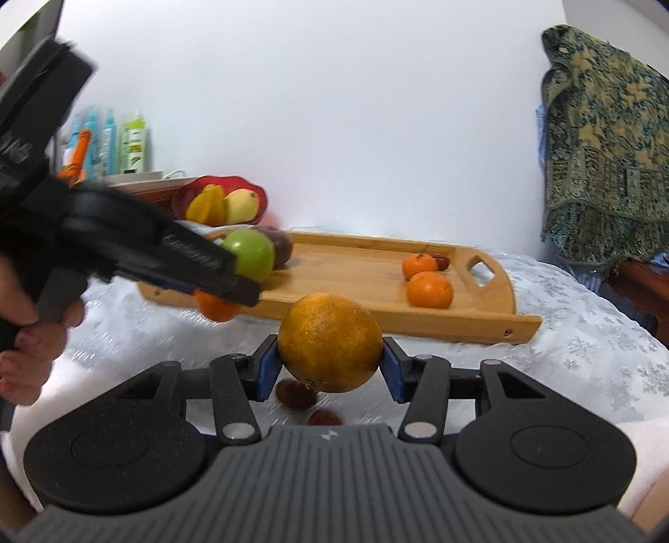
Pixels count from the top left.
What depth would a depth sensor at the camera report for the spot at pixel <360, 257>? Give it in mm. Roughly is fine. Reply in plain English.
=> The spot at pixel <360, 257> is at a depth of 432 millimetres.
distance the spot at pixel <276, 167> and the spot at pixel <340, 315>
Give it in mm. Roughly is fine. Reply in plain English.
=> Between the spot at pixel <276, 167> and the spot at pixel <340, 315>, the distance is 714 millimetres.
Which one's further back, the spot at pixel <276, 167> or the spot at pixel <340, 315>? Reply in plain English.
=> Comparing how far the spot at pixel <276, 167> and the spot at pixel <340, 315> are from the camera, the farther is the spot at pixel <276, 167>.
